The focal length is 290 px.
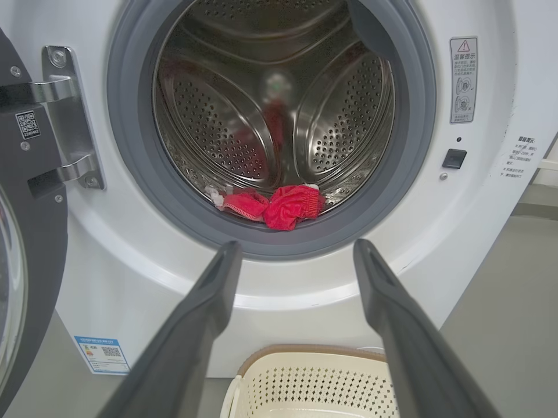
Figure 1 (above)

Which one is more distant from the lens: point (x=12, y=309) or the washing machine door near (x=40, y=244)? The washing machine door near (x=40, y=244) is the more distant one.
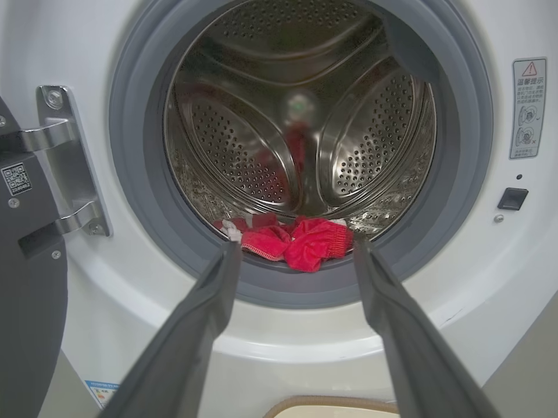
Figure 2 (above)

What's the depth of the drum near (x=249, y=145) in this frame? Maybe 63.3 centimetres.
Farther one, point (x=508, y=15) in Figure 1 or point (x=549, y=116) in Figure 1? I'd go with point (x=549, y=116) in Figure 1.
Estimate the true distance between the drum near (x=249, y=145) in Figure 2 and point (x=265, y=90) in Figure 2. Close to 12.0 centimetres.
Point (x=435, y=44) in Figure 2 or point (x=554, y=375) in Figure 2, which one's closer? Point (x=435, y=44) in Figure 2 is nearer the lens.
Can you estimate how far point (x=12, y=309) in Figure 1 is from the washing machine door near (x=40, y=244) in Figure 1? Just about 11.4 centimetres.
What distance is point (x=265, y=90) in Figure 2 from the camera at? 56.7 centimetres or so.
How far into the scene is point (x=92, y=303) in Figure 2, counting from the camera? Point (x=92, y=303) in Figure 2 sits about 32.7 centimetres away.
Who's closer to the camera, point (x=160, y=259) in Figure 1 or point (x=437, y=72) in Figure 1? Point (x=437, y=72) in Figure 1 is in front.
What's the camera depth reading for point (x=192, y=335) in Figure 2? 7.1 centimetres, roughly.
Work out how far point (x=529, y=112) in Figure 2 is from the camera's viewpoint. That's 22.0 centimetres.
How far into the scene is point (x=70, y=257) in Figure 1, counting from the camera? It's 36.2 centimetres away.
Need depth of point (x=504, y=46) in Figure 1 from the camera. 25.1 centimetres, roughly.
